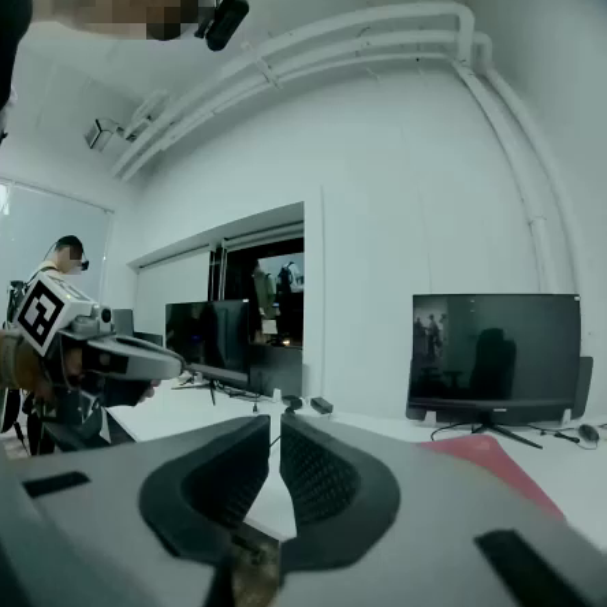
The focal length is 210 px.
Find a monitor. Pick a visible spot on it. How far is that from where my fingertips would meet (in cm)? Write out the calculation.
Where the fingertips would meet: at (267, 415), depth ~ 10.7 cm
Monitor: at (207, 332), depth ~ 95.4 cm
Forward = object depth - fingertip depth = 95.4 - 10.7 = 84.7 cm
Right of the fingertips ~ -34.2 cm
Down from the fingertips ~ 1.8 cm
Straight-line distance = sqrt(forward**2 + right**2 + down**2) = sqrt(84.7**2 + (-34.2)**2 + 1.8**2) = 91.4 cm
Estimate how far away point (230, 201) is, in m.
1.30
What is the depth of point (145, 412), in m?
0.71
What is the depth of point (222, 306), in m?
0.91
